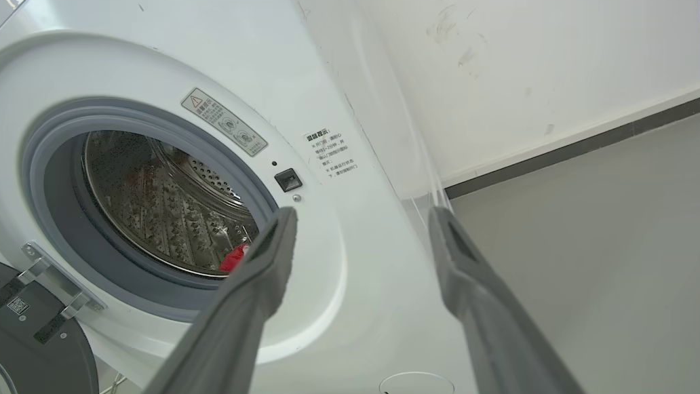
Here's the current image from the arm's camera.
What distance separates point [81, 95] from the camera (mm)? 327 mm
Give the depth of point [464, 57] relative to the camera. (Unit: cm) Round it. 79 cm
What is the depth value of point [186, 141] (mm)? 340 mm
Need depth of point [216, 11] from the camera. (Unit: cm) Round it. 25 cm
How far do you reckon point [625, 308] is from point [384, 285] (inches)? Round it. 18 in
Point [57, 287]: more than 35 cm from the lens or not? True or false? true
